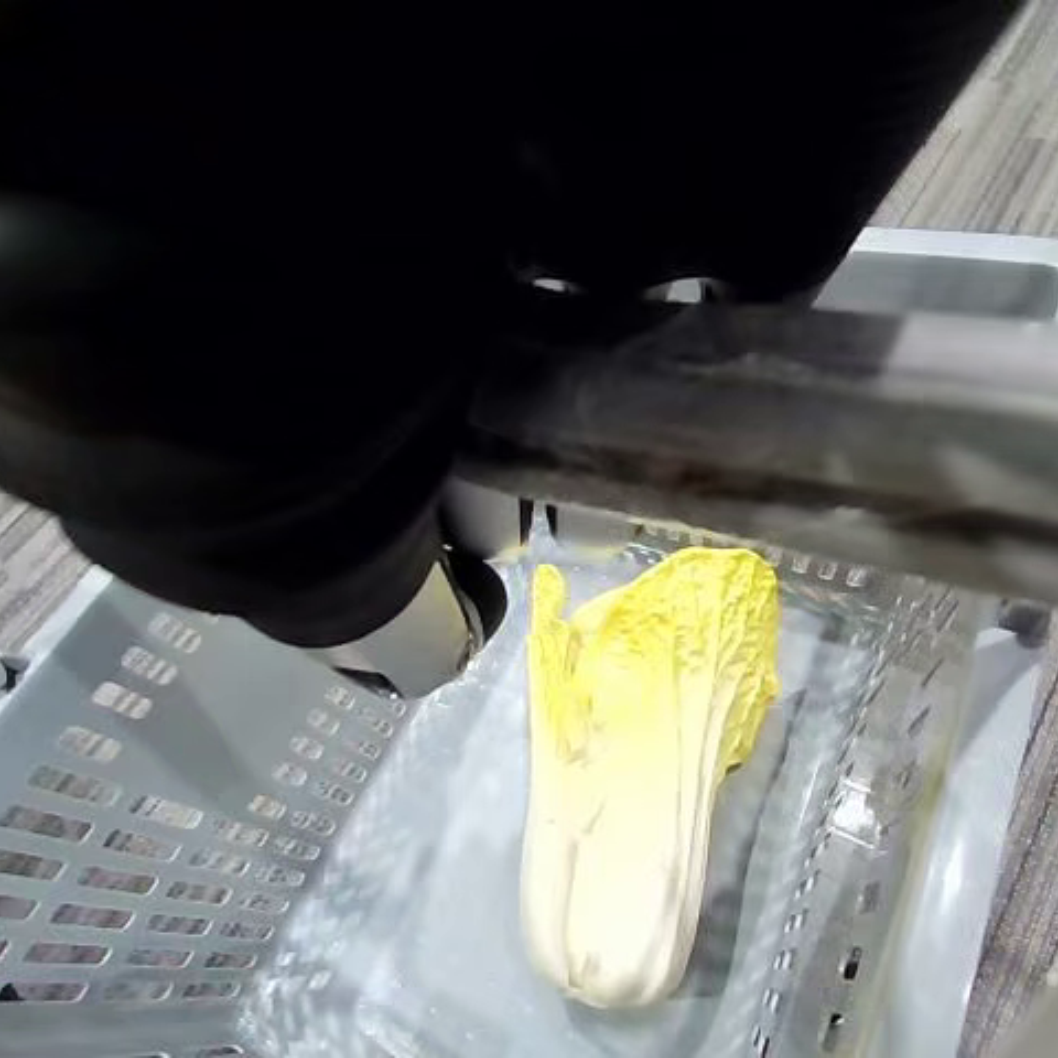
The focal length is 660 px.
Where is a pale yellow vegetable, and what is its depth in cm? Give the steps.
Position in the image: (660, 649)
Endpoints: (641, 1003), (656, 567)
Size in pixels = sqrt((656 - 641)^2 + (1003 - 567)^2) = 436 px
Physical size ≈ 16.8 cm
Depth = focal length * physical size / size in pixels = 660 * 16.8 / 436 = 25.4 cm
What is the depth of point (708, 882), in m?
0.29
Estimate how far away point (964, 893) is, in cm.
13.0
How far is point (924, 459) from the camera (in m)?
0.05
